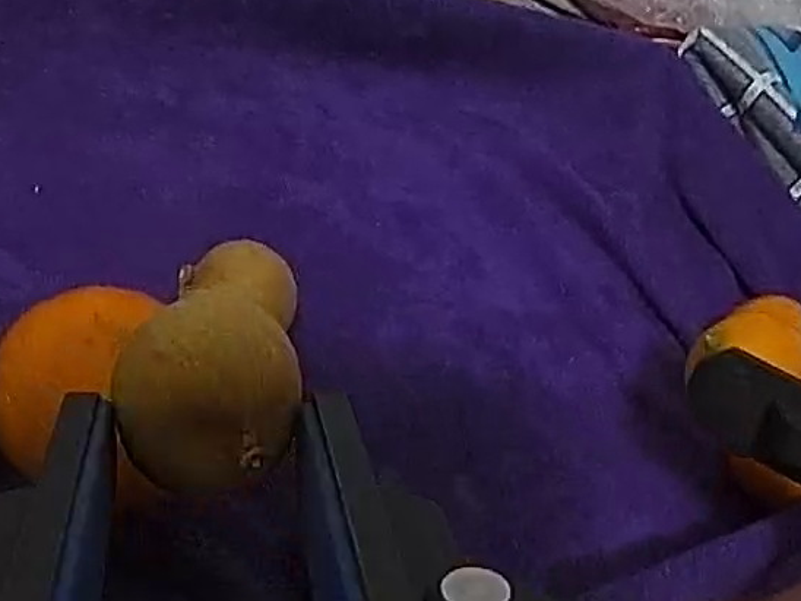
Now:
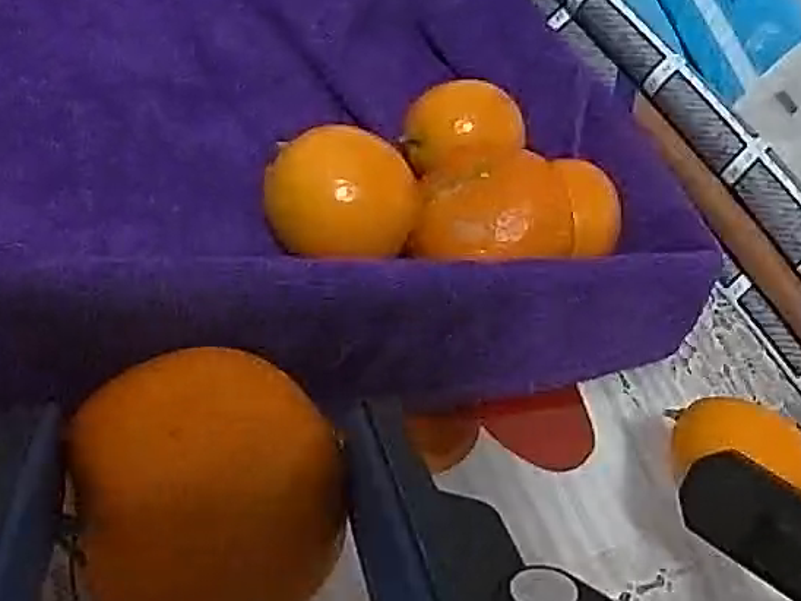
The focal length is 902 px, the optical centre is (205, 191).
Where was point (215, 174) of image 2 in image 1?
[592, 414]
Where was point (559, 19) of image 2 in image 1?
[798, 190]
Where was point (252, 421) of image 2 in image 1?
out of view
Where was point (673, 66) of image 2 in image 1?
out of view
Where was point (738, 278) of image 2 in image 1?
out of view
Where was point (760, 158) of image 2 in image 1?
out of view
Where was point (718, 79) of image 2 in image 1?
out of view
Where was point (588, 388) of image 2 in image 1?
out of view
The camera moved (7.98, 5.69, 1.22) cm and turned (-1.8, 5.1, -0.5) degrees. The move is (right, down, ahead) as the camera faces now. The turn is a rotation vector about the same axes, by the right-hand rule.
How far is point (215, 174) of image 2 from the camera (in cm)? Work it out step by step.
Match in image 1: (592, 414)
Lens distortion: too large to triangulate
Depth ≈ 21.5 cm
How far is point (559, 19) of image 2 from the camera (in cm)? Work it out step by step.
Match in image 1: (798, 190)
Lens distortion: too large to triangulate
Depth ≈ 32.0 cm
